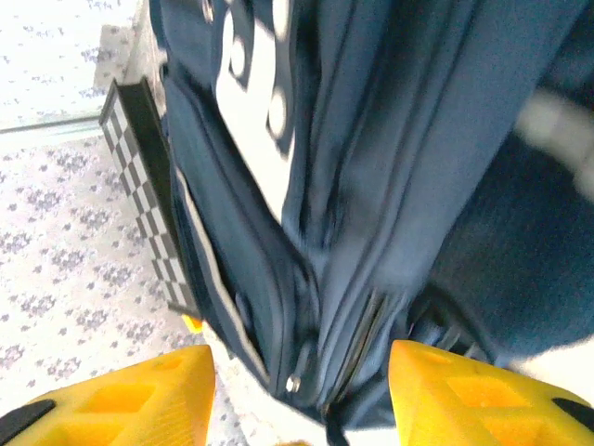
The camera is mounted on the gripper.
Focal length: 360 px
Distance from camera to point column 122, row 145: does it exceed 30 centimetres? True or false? True.
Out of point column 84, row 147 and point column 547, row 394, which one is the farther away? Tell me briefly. The farther one is point column 84, row 147.
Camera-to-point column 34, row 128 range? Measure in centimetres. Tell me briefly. 63.8 centimetres.
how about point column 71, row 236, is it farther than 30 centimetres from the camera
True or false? True.
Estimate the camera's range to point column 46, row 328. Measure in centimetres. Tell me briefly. Close to 61.0 centimetres.
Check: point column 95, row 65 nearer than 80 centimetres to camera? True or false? True.
